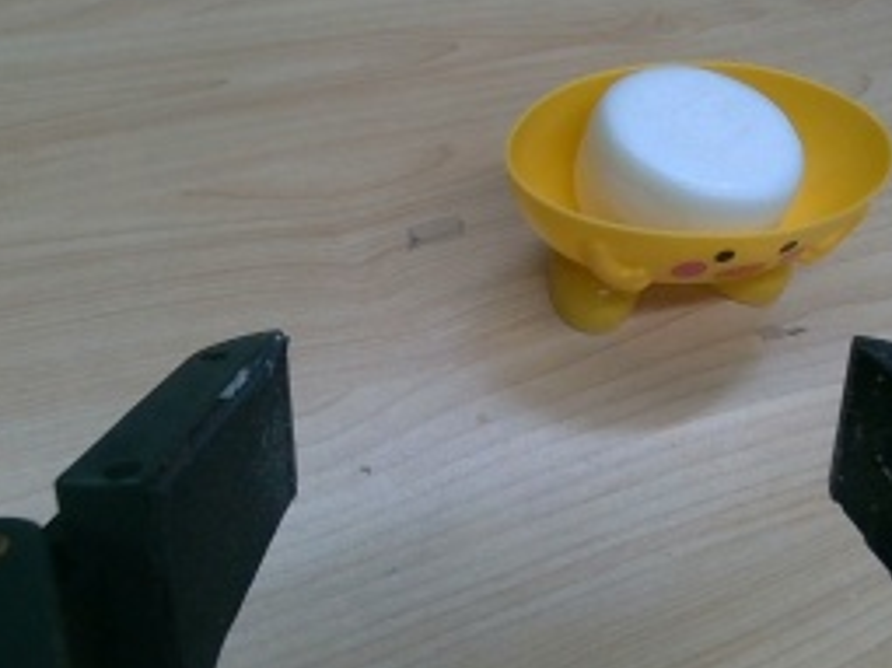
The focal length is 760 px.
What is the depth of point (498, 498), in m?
0.218
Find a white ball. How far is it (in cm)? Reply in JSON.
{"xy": [694, 152], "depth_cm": 21.4}
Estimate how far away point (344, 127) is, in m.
0.295
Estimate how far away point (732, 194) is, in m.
0.208
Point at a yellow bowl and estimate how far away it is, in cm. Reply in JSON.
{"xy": [617, 257], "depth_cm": 21.5}
